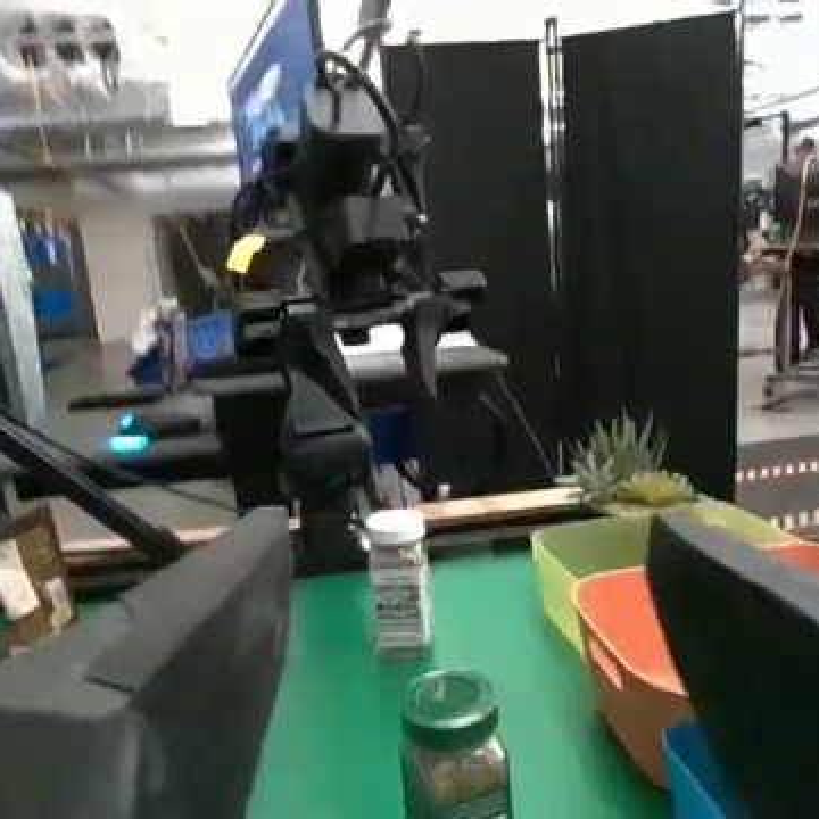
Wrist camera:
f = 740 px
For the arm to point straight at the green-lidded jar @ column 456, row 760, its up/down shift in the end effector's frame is 7.9 in down.
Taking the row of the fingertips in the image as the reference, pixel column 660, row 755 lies below it.
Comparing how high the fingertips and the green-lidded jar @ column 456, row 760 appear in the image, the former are higher.
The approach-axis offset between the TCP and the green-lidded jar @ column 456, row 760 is 6.0 in.
